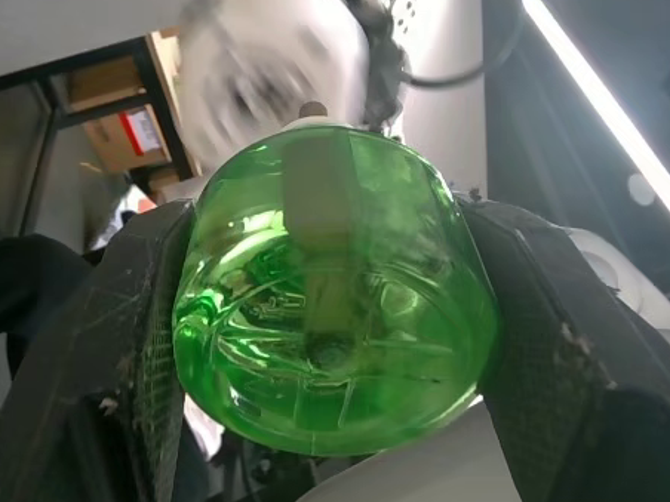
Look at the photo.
For the green bottle, the width is 1.7 inches.
